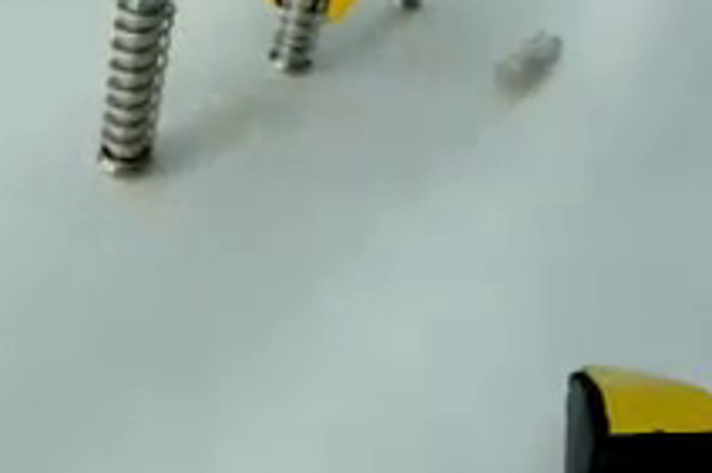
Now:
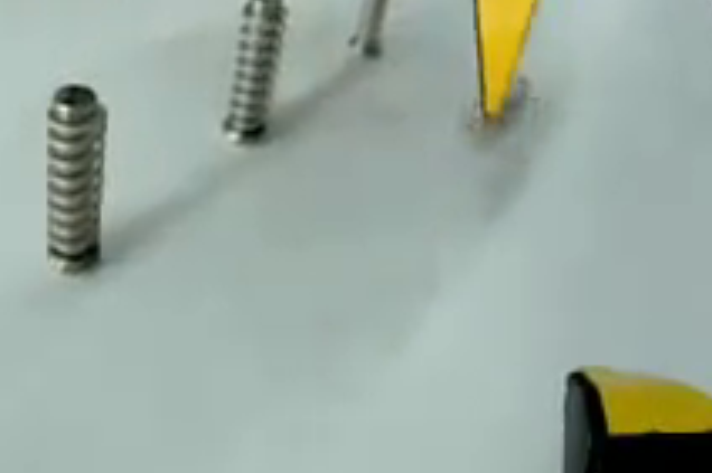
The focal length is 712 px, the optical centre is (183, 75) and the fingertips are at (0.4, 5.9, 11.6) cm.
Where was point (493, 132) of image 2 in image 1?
[527, 88]
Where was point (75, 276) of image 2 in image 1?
[126, 183]
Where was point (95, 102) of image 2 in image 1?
out of view
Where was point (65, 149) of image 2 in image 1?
[131, 40]
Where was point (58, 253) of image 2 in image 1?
[111, 154]
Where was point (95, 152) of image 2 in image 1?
[160, 49]
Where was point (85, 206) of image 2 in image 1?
[145, 105]
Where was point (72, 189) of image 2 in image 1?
[134, 85]
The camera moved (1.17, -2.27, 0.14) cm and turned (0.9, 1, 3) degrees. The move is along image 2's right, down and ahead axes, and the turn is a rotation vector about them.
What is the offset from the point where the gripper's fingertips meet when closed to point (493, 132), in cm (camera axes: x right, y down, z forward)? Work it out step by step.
Match in image 1: (527, 88)
Lens distortion: too large to triangulate
Estimated depth ≈ 29.2 cm
Right of the camera ≈ 13.7 cm
Down from the camera ≈ 2.5 cm
From the fingertips = (right, down, depth) − fingertips = (13.7, 2.5, 29.2) − (0.4, 5.9, 11.6) = (13.3, -3.4, 17.6) cm
Would closing now pinch that exact spot? no
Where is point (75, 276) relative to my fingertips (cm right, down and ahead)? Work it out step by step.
Match in image 1: (126, 183)
Lens distortion: too large to triangulate
Estimated depth ≈ 20.4 cm
Right of the camera ≈ -3.2 cm
Down from the camera ≈ 6.0 cm
From the fingertips = (right, down, depth) − fingertips = (-3.2, 6.0, 20.4) − (0.4, 5.9, 11.6) = (-3.6, 0.1, 8.8) cm
Would closing now pinch that exact spot? no
